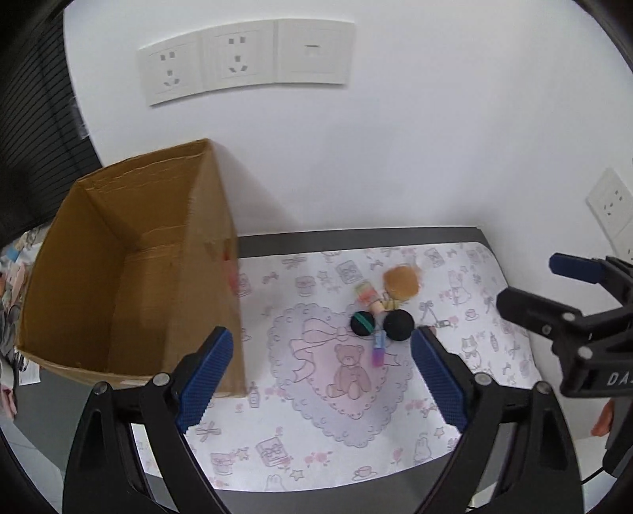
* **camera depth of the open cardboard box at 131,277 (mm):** 374
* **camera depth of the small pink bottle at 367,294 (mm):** 376
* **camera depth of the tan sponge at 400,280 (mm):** 390
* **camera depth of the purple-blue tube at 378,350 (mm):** 342
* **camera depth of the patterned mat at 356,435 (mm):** 278
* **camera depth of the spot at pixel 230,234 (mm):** 359
